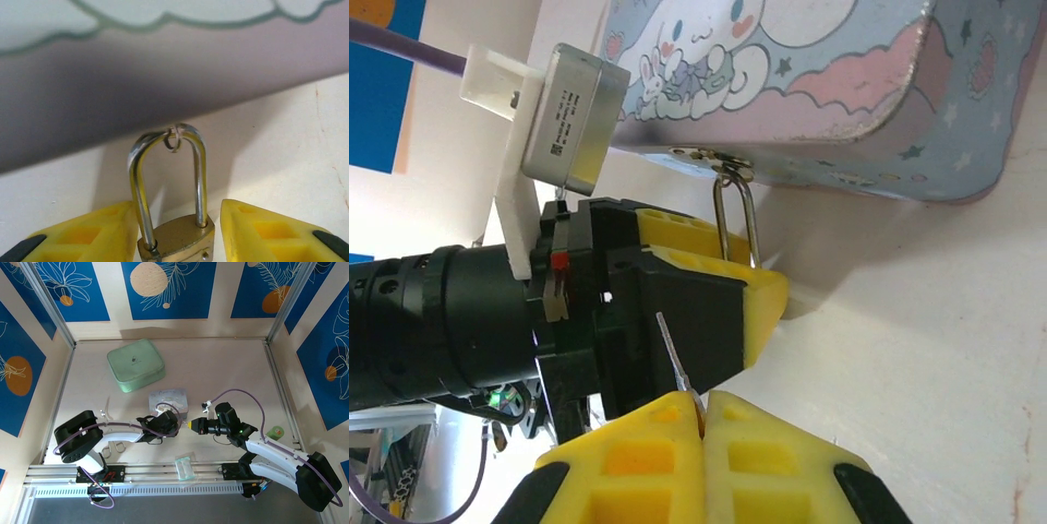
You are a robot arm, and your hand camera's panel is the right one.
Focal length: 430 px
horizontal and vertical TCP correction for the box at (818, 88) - 3.0 centimetres to the right; 6.3 centimetres up
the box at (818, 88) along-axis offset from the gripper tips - 4.9 centimetres
